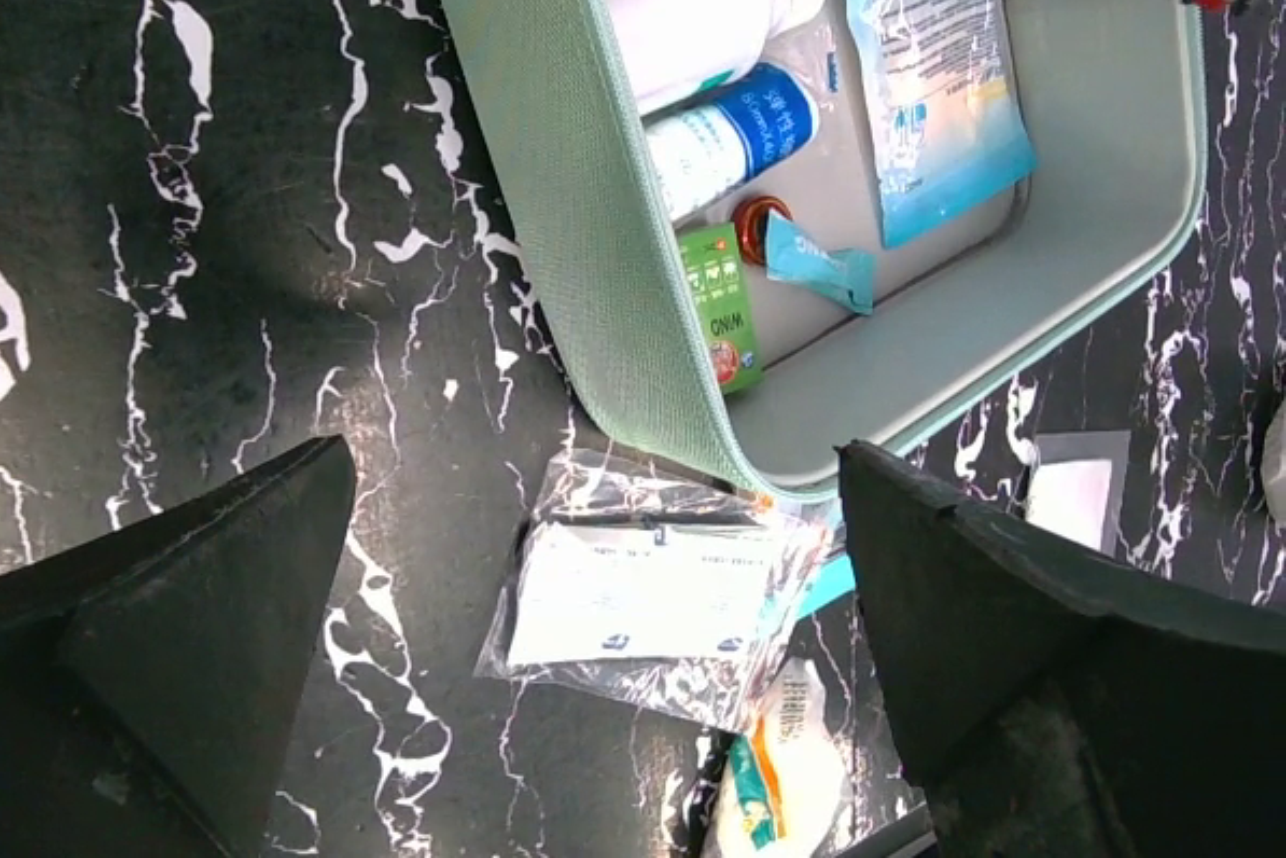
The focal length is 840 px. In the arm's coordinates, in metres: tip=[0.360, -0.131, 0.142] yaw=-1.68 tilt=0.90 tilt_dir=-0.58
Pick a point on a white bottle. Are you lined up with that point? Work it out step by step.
White bottle: at (694, 7)
Going straight down, the gripper lands at: (385, 372)
Offset right in the picture ≈ 0.075 m
Offset up in the picture ≈ 0.110 m
Picture right, in the arm's axes = (cos(yaw), sin(yaw)) = (cos(-1.68), sin(-1.68)) = (-0.109, -0.994)
Picture up, in the arm's axes = (-sin(yaw), cos(yaw)) = (0.994, -0.109)
Move = offset right × picture right + offset up × picture up = 0.075 × (-0.109, -0.994) + 0.110 × (0.994, -0.109) = (0.101, -0.087) m
Target = tip + move = (0.360, -0.131) + (0.101, -0.087) = (0.461, -0.218) m
Length of the move = √(0.101² + (-0.087)²) = 0.133 m
Lined up (within 0.02 m)? 0.133 ≥ 0.02, so no
